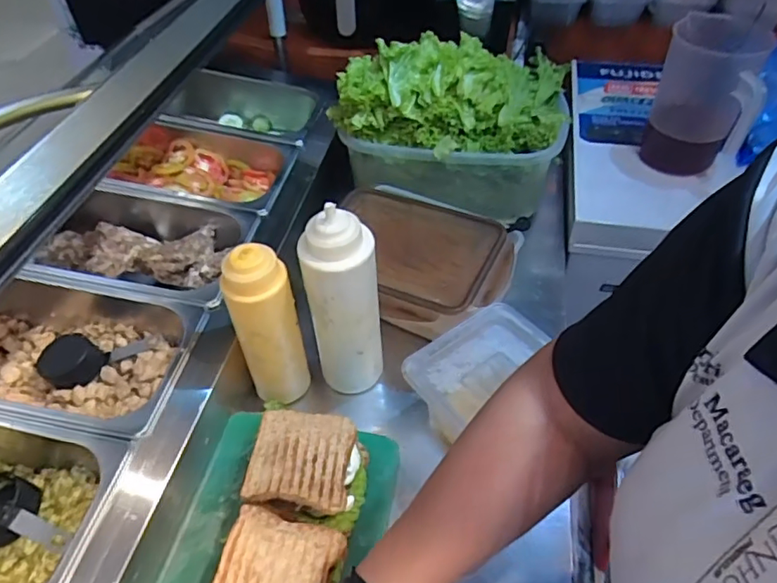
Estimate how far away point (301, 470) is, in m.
0.530
